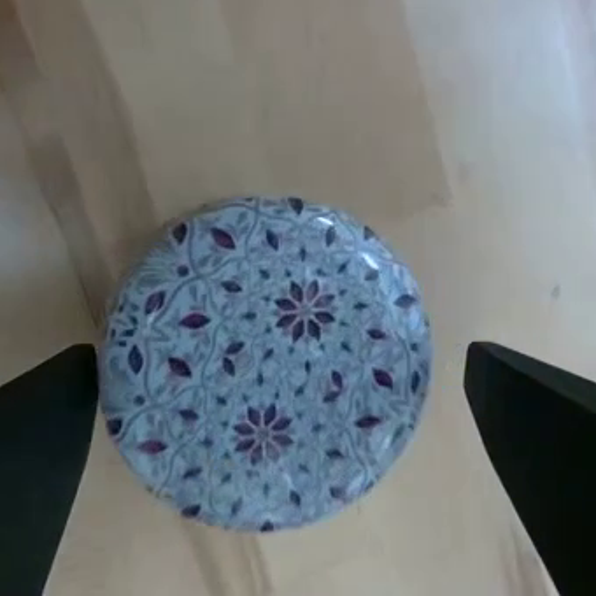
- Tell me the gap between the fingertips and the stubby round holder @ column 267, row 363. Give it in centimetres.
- about 1.0 cm
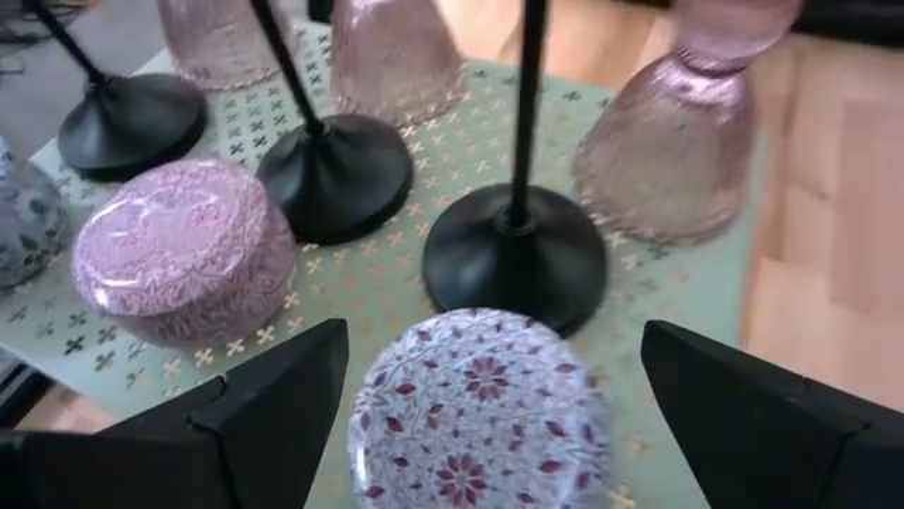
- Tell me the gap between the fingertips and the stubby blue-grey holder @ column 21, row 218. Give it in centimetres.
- about 19.0 cm
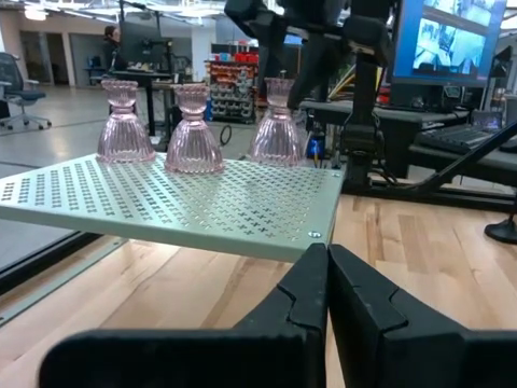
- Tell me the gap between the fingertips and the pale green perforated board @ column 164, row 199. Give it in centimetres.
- about 21.9 cm
